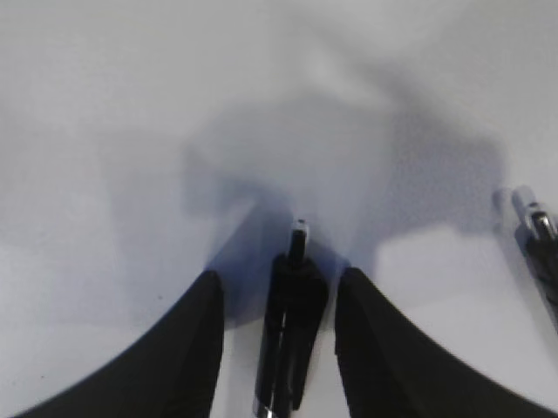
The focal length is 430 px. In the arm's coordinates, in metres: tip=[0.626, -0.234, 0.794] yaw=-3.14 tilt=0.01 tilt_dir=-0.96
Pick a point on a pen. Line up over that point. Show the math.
Pen: at (297, 296)
Spot straight below the gripper: (276, 282)
Error right in the image ≈ 0.005 m
Error up in the image ≈ 0.002 m
Image right, in the arm's axes = (cos(yaw), sin(yaw)) = (cos(-3.14), sin(-3.14)) = (-1.000, -0.002)
Image up, in the arm's axes = (-sin(yaw), cos(yaw)) = (0.002, -1.000)
Move = error right × image right + error up × image up = 0.005 × (-1.000, -0.002) + 0.002 × (0.002, -1.000) = (-0.005, -0.002) m
Target = tip + move = (0.626, -0.234) + (-0.005, -0.002) = (0.621, -0.236) m
Distance to move = √((-0.005)² + (-0.002)²) = 0.005 m
Lined up before moving (within 0.02 m)? 0.005 < 0.02, so yes
